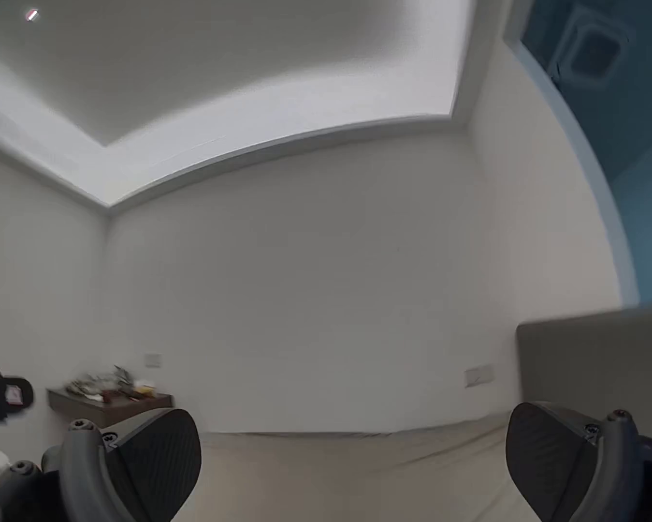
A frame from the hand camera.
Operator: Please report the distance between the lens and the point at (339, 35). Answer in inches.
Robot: Its depth is about 47.2 in.
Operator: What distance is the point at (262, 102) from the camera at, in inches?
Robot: About 64.9 in from the camera.
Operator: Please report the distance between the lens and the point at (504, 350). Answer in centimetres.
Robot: Estimated at 129.2 cm.
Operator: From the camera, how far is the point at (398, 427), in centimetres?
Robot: Around 129.1 cm.
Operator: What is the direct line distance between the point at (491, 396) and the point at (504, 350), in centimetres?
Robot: Around 27.7 cm, point to point.
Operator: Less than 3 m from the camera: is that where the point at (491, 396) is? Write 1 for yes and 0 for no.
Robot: 1
